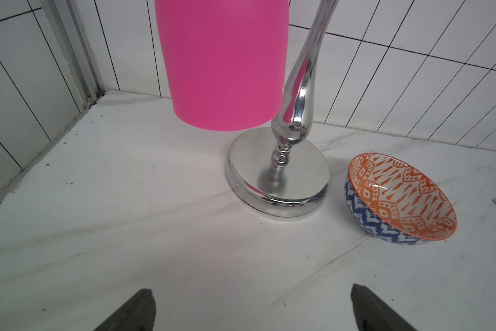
Prompt: Forward gap along the gripper's axis between gripper tips and the patterned orange bowl near <398, 205> in cm? Just the number.
Response: 16.0

Prompt: Should the TCP slide left or right to align with the patterned orange bowl near <398, 205>?
Response: right

